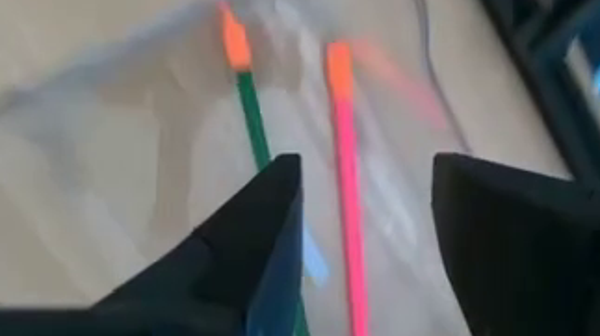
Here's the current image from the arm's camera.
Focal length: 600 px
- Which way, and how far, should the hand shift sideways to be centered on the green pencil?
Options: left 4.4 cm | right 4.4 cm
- left 4.4 cm
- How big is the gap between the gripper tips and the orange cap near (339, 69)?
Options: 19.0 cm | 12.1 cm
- 19.0 cm
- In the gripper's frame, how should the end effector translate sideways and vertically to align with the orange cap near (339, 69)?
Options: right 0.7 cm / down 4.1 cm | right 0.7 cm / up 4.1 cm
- right 0.7 cm / down 4.1 cm
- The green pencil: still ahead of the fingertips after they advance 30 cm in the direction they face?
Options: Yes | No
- No
